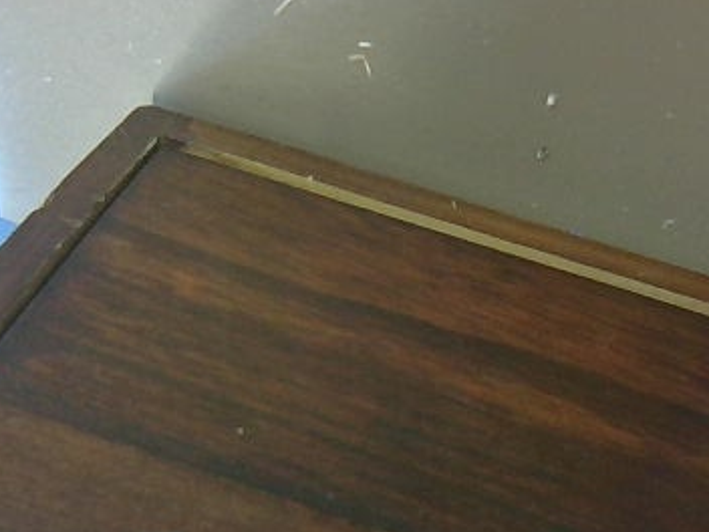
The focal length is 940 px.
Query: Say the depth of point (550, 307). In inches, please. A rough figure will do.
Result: Roughly 9 in from the viewpoint.
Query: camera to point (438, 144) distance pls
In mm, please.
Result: 259 mm.
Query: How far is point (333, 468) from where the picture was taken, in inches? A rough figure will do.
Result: It's roughly 8 in from the lens.
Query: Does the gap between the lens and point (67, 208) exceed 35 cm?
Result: No.
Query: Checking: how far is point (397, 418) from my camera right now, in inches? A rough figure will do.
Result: 8 in from the camera.
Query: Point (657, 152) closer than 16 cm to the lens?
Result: No.
